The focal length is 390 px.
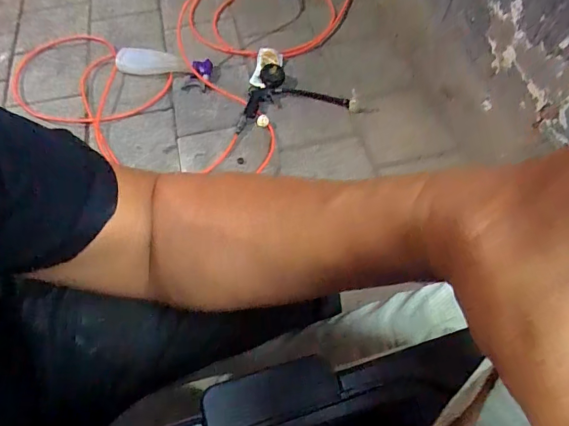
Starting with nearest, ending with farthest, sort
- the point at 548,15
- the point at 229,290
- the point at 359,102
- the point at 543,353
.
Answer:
1. the point at 543,353
2. the point at 229,290
3. the point at 548,15
4. the point at 359,102

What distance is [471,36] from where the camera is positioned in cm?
114.2

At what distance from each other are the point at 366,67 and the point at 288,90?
301 mm

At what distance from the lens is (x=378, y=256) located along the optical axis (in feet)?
0.581

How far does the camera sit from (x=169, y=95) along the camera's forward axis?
1.207 metres

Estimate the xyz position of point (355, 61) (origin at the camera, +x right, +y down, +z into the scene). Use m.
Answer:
(0.228, -0.492, 1.258)

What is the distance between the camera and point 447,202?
141 mm

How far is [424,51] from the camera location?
1271 mm

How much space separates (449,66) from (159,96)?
36.93 inches

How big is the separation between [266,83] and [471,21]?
614 millimetres

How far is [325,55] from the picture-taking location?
1279 millimetres

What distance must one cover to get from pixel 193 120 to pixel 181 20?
0.427 metres

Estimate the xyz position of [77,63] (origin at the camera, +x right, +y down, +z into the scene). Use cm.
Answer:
(-66.2, -47.7, 124.4)

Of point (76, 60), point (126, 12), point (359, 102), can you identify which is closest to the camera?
point (359, 102)

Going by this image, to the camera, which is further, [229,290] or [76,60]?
[76,60]

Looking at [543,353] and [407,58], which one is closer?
[543,353]

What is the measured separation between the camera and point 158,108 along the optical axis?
114.9 centimetres

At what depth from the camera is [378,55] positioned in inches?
51.52

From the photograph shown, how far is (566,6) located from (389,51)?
0.595 metres

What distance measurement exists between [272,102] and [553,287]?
1.092 metres

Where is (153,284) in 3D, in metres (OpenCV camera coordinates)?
(-0.086, 0.047, 0.256)

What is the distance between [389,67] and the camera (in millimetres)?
1330

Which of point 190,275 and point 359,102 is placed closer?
point 190,275
